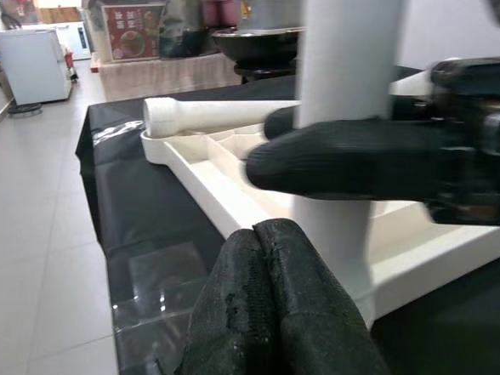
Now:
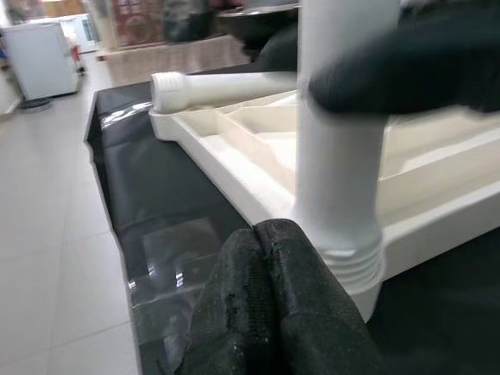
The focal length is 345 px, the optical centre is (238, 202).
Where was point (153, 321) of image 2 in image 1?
[136, 347]
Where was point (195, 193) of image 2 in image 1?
[182, 217]
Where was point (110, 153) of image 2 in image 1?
[100, 171]
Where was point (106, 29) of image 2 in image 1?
[101, 41]
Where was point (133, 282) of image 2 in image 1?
[117, 305]
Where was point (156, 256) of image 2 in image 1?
[141, 280]
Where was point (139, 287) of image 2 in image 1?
[122, 311]
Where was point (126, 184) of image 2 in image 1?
[115, 204]
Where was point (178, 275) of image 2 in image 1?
[162, 299]
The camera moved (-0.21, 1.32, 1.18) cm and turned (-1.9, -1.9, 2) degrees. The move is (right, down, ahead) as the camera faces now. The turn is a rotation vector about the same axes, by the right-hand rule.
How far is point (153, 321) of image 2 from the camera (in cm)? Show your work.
In image 1: (136, 347)
Lens distortion: small
Without the rotation = (136, 347) rotated by (1.9, 1.9, -2) degrees = (154, 336)
Parallax in y = 336 - 321 = 15 px
Pixels from centre = 336 - 202 = 134 px
Depth = (focal length × move down - pixels from centre × move ahead) / parallax = (345 × 1.32 - 134 × 1.18) / 15 = (455.4 - 158.12) / 15 = 297.28 / 15 = 19.8 cm
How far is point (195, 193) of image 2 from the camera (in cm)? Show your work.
In image 1: (182, 217)
Lens distortion: small
Without the rotation = (182, 217) rotated by (1.9, 1.9, -2) degrees = (194, 207)
Parallax in y = 207 - 193 = 14 px
Pixels from centre = 207 - 202 = 5 px
Depth = (focal length × move down - pixels from centre × move ahead) / parallax = (345 × 1.32 - 5 × 1.18) / 14 = (455.4 - 5.9) / 14 = 449.5 / 14 = 32.1 cm
